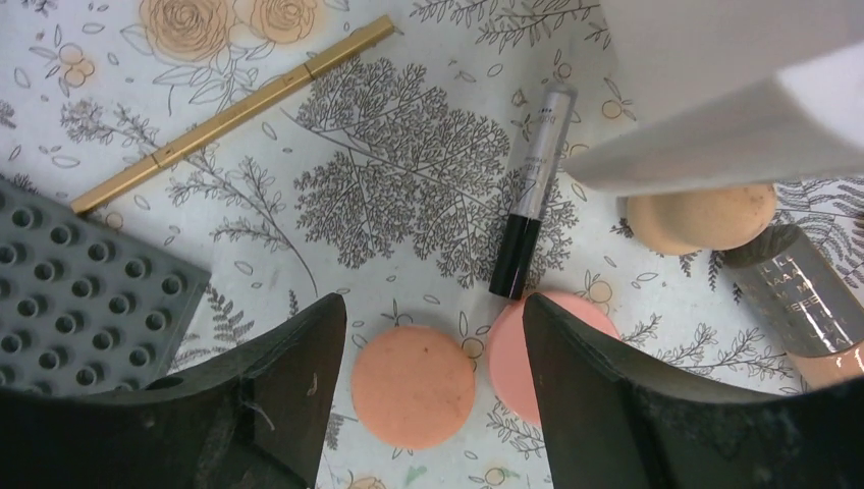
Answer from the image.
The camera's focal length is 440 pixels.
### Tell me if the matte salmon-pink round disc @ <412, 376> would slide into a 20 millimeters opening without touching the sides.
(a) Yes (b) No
(b) No

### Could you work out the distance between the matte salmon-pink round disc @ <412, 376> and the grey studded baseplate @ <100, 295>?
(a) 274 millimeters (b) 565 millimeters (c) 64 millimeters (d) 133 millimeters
(d) 133 millimeters

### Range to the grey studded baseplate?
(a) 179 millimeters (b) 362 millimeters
(a) 179 millimeters

